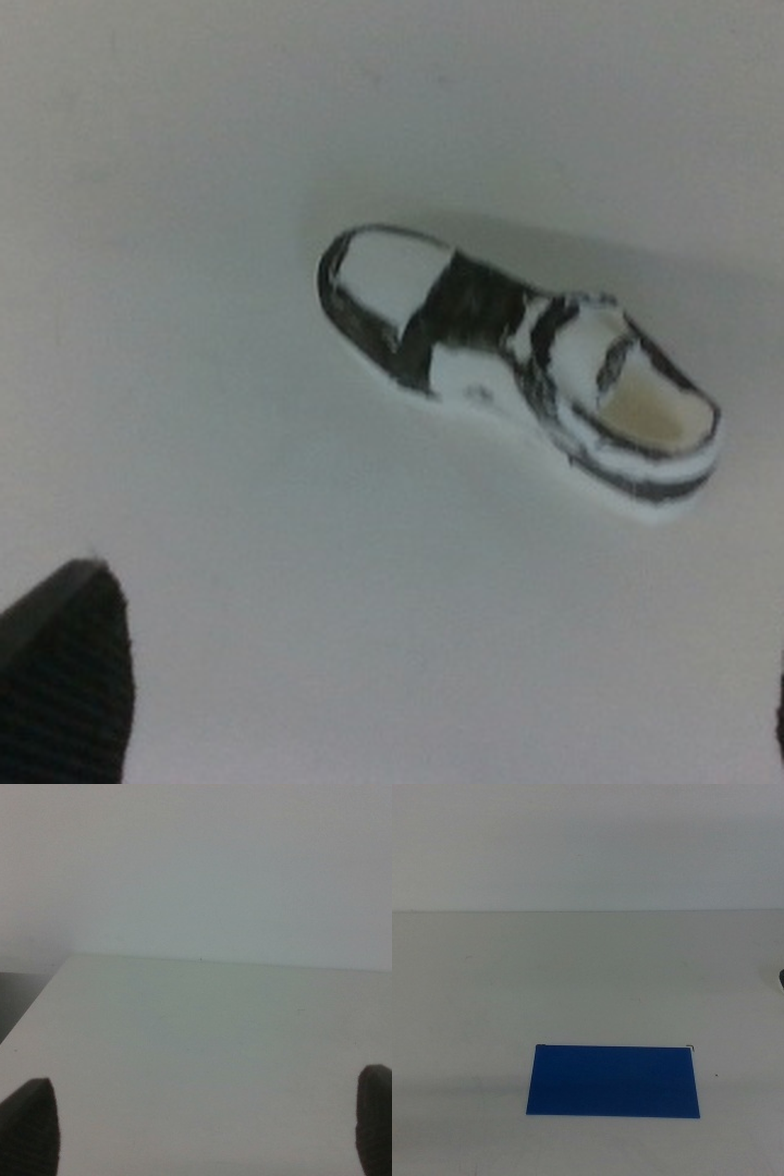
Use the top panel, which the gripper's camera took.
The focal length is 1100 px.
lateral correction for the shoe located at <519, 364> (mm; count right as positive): 34
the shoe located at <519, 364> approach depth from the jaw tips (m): 0.258
